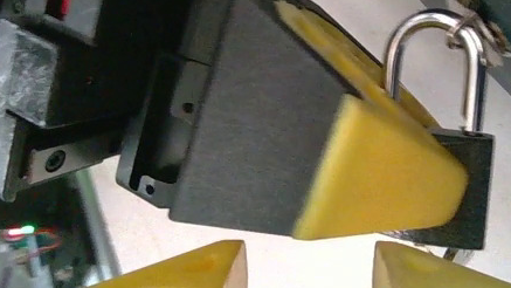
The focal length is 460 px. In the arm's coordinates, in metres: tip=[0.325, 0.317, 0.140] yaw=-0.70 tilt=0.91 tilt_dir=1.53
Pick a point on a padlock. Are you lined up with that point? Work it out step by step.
Padlock: at (477, 201)
Spot straight below the gripper: (494, 229)
Offset right in the image: about 0.022 m (measured parallel to the ground, though from here the point appears left of the landing spot)
Offset up in the image: about 0.012 m
Image right, in the arm's axes = (cos(yaw), sin(yaw)) = (cos(-0.70), sin(-0.70)) = (0.765, -0.644)
Image up, in the arm's axes = (-sin(yaw), cos(yaw)) = (0.644, 0.765)
Move = offset right * image right + offset up * image up = 0.022 * (0.765, -0.644) + 0.012 * (0.644, 0.765) = (0.025, -0.005) m
New position = tip + move = (0.325, 0.317) + (0.025, -0.005) = (0.350, 0.312) m
Distance to move = sqrt(0.025^2 + (-0.005)^2) = 0.025 m
Lined up (within 0.02 m)? 0.025 >= 0.02, so no
